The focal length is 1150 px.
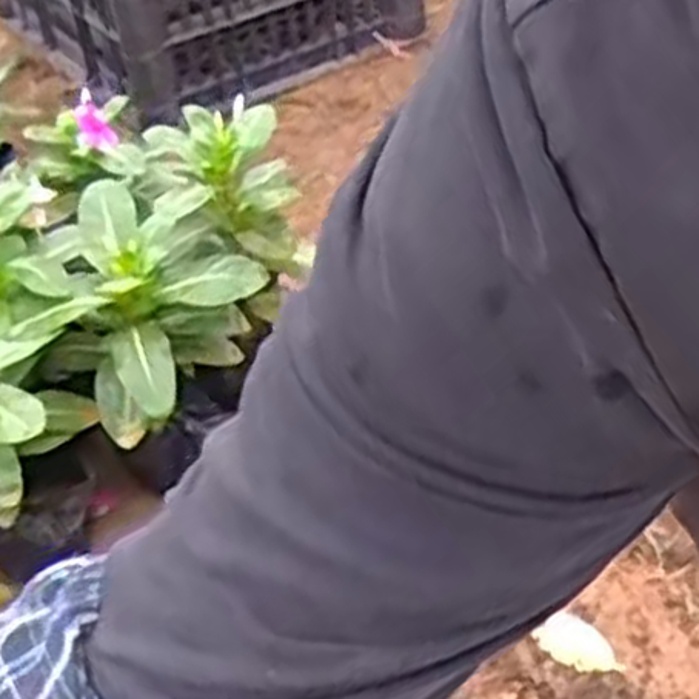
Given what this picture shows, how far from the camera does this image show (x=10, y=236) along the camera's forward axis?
681 mm

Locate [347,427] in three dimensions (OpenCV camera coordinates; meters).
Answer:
(0.000, 0.016, 0.238)

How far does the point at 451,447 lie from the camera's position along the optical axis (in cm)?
22.4

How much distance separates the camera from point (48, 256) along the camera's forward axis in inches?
27.47

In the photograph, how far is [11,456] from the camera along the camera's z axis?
62.8 cm

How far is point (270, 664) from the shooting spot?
0.259 meters

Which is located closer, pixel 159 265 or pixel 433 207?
pixel 433 207

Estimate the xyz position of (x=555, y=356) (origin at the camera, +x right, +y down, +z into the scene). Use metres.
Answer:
(0.035, 0.001, 0.198)

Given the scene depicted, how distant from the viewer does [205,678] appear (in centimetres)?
26.9

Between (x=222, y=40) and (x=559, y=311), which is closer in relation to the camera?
(x=559, y=311)

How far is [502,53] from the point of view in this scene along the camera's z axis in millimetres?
194

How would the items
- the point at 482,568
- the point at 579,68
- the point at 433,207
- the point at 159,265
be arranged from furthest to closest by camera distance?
the point at 159,265 → the point at 482,568 → the point at 433,207 → the point at 579,68

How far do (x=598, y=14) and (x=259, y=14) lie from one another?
3.278 feet

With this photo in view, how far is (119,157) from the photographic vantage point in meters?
0.768

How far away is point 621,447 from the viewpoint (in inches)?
8.20

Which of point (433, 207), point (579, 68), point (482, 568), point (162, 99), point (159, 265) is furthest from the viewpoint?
point (162, 99)

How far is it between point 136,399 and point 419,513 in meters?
0.429

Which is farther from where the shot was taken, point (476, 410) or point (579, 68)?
point (476, 410)

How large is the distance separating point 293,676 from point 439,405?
3.11 inches

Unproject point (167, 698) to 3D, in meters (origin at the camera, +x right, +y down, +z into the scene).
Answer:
(-0.044, 0.083, 0.279)

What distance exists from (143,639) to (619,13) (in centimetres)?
18.6

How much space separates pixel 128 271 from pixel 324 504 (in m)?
0.438

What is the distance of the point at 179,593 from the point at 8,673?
0.206ft
